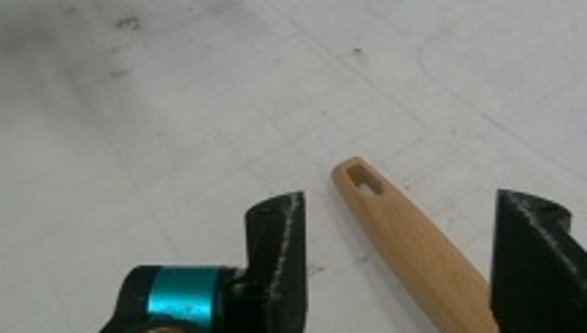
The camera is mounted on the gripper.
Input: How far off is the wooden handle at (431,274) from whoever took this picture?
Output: around 19.1 centimeters
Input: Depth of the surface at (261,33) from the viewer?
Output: around 35.6 centimeters
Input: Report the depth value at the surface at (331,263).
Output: around 22.4 centimeters
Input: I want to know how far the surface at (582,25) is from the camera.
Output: around 30.6 centimeters
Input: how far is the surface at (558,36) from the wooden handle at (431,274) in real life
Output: around 17.9 centimeters
